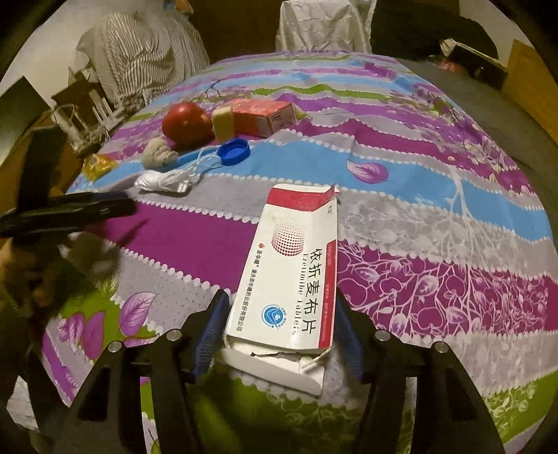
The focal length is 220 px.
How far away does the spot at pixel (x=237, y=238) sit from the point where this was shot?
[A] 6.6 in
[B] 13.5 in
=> [A] 6.6 in
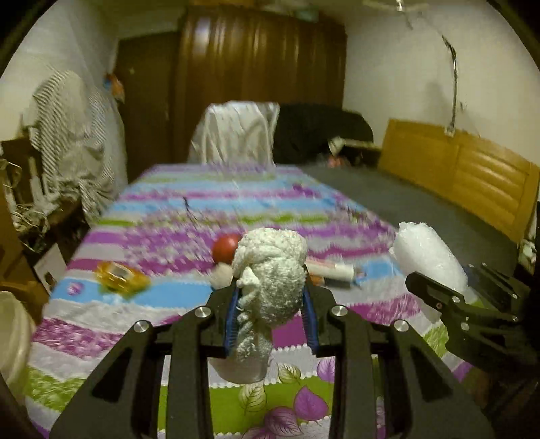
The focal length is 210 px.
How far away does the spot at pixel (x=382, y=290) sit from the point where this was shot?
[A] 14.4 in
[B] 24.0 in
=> [A] 14.4 in
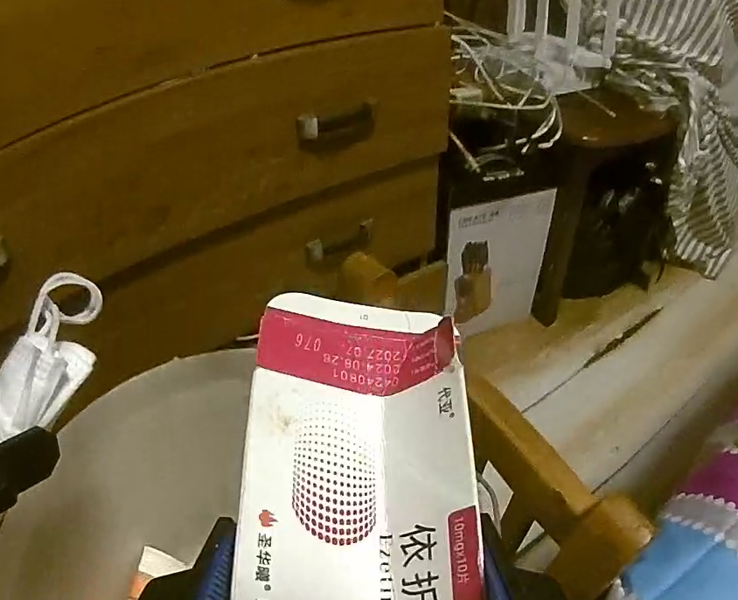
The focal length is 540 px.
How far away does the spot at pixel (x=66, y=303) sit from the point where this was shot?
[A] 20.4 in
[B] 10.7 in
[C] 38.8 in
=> [A] 20.4 in
